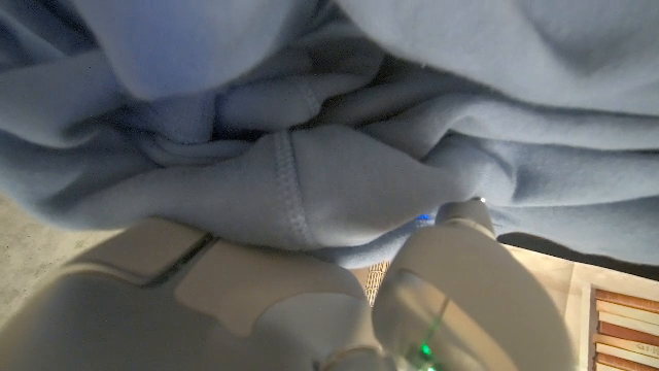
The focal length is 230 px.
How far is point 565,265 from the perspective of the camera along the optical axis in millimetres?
458

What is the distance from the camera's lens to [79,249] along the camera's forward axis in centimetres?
35.1

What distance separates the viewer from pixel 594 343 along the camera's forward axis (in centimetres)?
44.1
